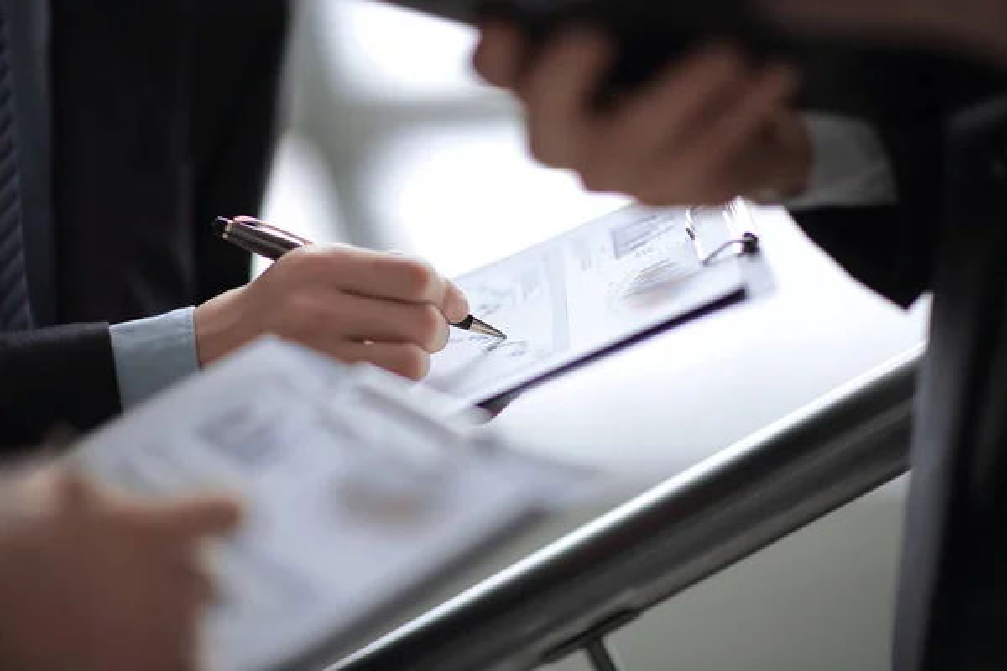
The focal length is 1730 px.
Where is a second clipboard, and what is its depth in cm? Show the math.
Pixel: (598, 294)
Opposite edges: (427, 381), (756, 227)
Span in pixels = √((756 − 427)² + (381 − 227)²) = 363 px
True span ≈ 16.6 cm
Distance = focal length × true span ÷ span in pixels = 1730 × 16.6 ÷ 363 = 79.1 cm
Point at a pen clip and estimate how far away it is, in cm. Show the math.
Pixel: (271, 228)
Opposite edges: (235, 217), (311, 244)
Span in pixels = √((311 − 235)² + (244 − 217)²) = 81 px
True span ≈ 4.1 cm
Distance = focal length × true span ÷ span in pixels = 1730 × 4.1 ÷ 81 = 87.6 cm
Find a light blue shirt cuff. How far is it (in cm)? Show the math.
Pixel: (153, 354)
Opposite edges: (120, 400), (193, 309)
Span in pixels = √((193 − 120)² + (400 − 309)²) = 117 px
True span ≈ 5.6 cm
Distance = focal length × true span ÷ span in pixels = 1730 × 5.6 ÷ 117 = 82.8 cm
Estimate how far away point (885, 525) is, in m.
1.16
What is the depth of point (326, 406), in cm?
58.8
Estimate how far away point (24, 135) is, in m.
1.05
